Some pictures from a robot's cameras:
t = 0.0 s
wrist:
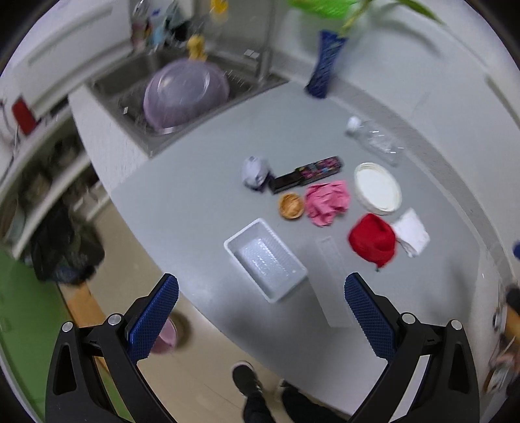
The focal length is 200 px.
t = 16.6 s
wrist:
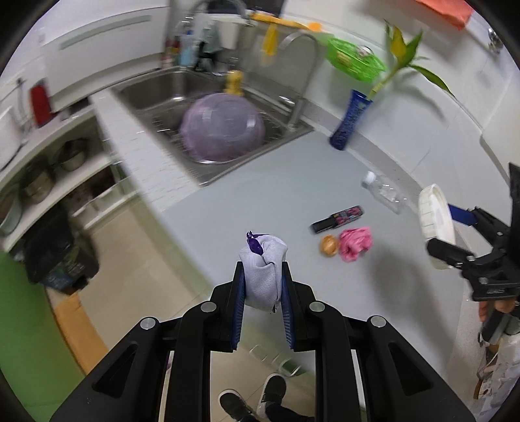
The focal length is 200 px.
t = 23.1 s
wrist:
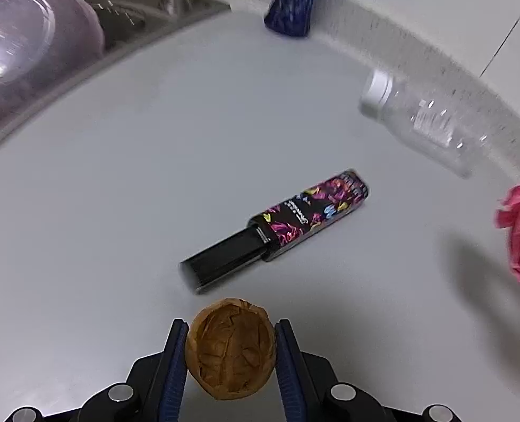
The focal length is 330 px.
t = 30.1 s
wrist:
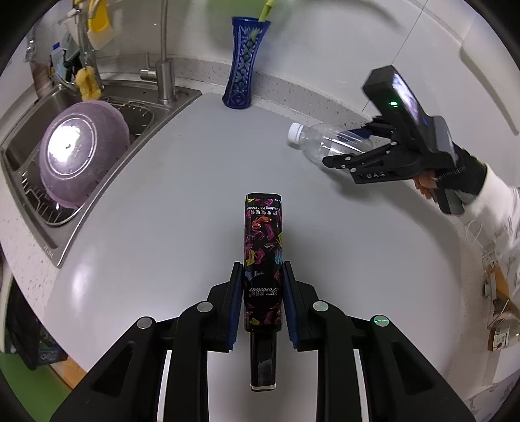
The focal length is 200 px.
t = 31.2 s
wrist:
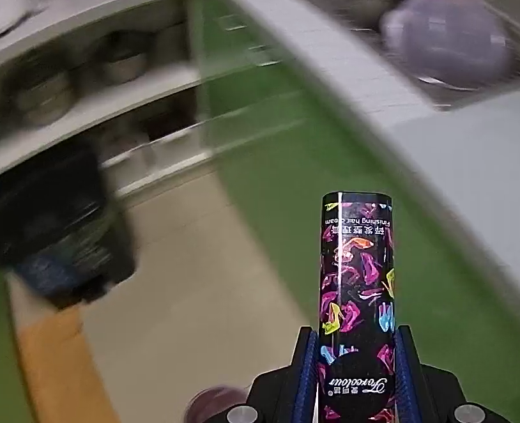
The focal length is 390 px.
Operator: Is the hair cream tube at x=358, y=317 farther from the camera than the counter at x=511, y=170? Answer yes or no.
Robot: No.
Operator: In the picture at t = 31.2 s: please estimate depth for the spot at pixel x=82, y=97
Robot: 45.8in.
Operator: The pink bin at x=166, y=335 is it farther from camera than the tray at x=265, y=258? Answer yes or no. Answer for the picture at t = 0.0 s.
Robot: Yes.
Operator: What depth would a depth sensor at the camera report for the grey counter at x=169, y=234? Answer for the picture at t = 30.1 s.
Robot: 8.2in.
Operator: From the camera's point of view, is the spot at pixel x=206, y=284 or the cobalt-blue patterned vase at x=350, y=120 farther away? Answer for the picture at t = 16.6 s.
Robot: The cobalt-blue patterned vase at x=350, y=120.
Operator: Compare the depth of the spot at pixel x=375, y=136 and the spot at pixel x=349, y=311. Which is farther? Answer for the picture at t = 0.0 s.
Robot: The spot at pixel x=375, y=136.
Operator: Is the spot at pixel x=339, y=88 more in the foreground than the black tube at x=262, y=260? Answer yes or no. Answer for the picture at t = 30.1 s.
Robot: No.
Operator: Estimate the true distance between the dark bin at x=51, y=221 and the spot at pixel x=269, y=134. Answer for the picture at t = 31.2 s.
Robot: 24.7in.
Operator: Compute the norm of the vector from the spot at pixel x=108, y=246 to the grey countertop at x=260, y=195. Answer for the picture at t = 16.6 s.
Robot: 46.1in.
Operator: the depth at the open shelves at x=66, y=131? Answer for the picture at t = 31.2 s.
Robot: 42.4in.
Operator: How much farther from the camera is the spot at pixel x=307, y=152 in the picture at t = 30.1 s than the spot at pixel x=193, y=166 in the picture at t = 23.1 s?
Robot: 3.2in.
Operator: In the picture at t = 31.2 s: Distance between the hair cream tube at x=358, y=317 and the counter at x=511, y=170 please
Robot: 14.7in.
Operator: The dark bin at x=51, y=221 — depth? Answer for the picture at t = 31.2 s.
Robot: 37.2in.
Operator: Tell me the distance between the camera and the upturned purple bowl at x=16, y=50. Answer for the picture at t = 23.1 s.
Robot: 8.4in.
